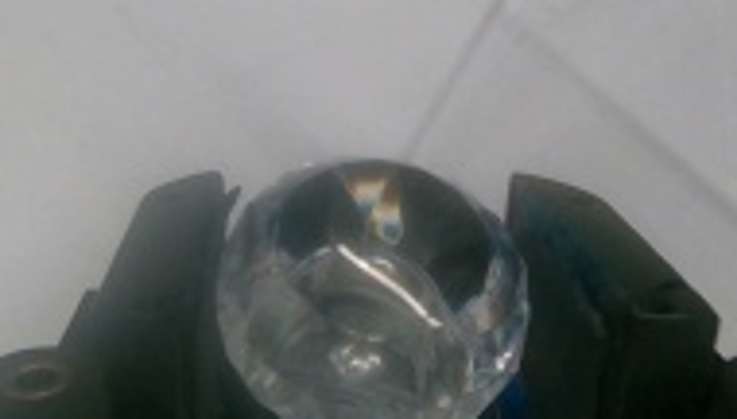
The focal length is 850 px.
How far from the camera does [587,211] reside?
0.10 metres

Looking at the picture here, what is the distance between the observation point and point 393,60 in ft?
0.72

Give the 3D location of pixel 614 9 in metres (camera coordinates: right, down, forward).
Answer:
(0.067, -0.055, 0.240)

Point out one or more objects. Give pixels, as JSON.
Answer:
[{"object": "clear faceted knob", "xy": [370, 312]}]

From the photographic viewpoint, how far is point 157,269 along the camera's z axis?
0.08 metres

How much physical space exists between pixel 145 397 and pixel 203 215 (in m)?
0.02

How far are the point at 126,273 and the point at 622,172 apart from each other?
0.15m

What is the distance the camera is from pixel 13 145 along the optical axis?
188 mm

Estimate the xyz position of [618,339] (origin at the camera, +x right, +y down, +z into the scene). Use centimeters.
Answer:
(2.2, 1.2, 7.7)

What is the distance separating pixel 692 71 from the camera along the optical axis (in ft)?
0.76

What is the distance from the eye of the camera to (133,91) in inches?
7.94

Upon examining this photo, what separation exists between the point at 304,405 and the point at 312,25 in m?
0.15

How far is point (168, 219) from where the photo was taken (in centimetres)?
9.2

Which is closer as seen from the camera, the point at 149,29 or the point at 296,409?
the point at 296,409

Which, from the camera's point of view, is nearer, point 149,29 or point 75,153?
point 75,153

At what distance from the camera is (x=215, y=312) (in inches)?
3.42

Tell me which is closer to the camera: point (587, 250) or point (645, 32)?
point (587, 250)

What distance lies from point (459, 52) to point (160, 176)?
8.5cm
